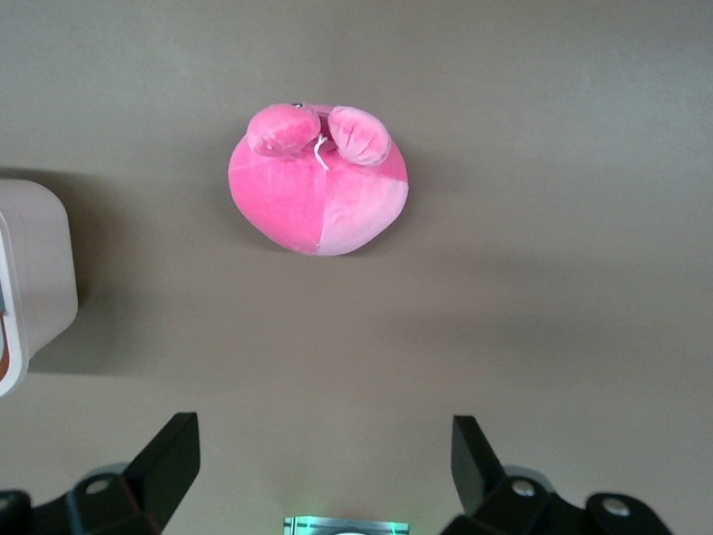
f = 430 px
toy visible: yes
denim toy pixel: no denim toy in view
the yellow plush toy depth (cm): not visible
